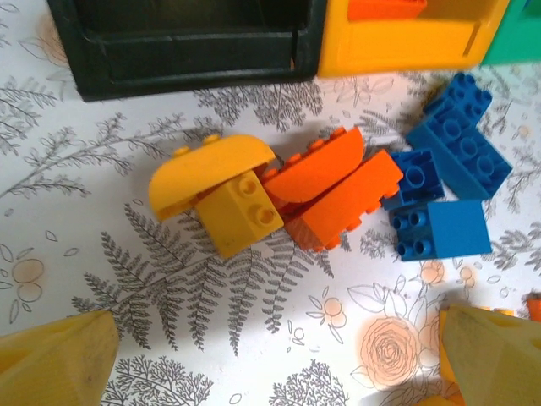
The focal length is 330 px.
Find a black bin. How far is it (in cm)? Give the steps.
Location: (128, 48)
Edges: (65, 50), (319, 50)
Apparent size = 319 - 65 = 254 px
Actual size ≈ 11.7 cm
Distance from the camera = focal length * actual size / apparent size = 330 * 11.7 / 254 = 15.2 cm
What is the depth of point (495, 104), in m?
0.255
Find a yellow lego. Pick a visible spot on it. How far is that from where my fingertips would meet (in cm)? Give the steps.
Where the fingertips would meet: pixel (279, 324), depth ≈ 9.4 cm
Yellow lego: pixel (237, 211), depth ≈ 15.6 cm
Ahead = object depth - fingertip depth = 15.6 - 9.4 = 6.2 cm
Right of the fingertips ≈ -1.9 cm
Down from the fingertips ≈ -3.0 cm
Total distance = sqrt(ahead^2 + right^2 + down^2) = sqrt(6.2^2 + (-1.9)^2 + (-3.0)^2) = 7.1 cm
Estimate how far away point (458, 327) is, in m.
0.087
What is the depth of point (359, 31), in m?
0.175
